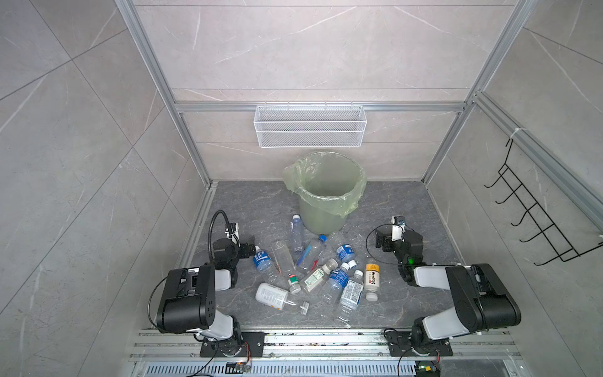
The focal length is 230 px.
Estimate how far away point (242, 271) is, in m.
0.919
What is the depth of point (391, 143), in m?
1.083
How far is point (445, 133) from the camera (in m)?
1.047
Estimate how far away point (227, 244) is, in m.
0.741
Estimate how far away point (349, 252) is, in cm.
90.2
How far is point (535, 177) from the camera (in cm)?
68.5
